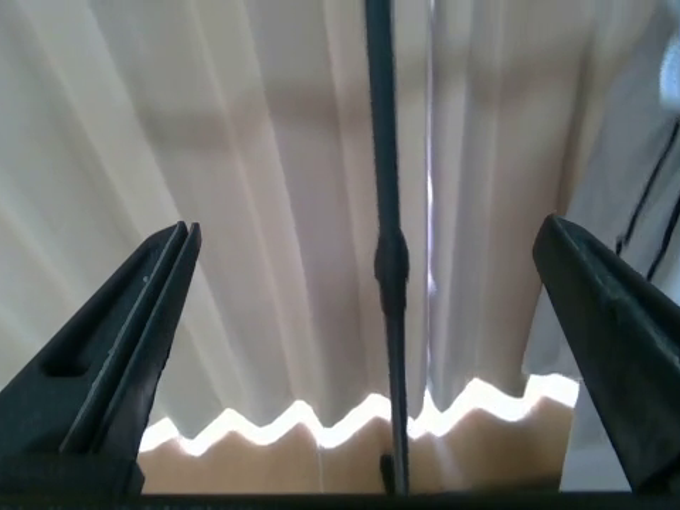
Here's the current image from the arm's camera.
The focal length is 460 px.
shallower of pixel 268,231 and pixel 420,95 = pixel 420,95
line length pixel 251,116 to pixel 485,29 (inches) = 12.4
pixel 537,89 camera distance (inches) = 24.6
Distance (pixel 268,231, pixel 252,233) (inches) = 1.0
more distant: pixel 485,29 or pixel 252,233 = pixel 252,233
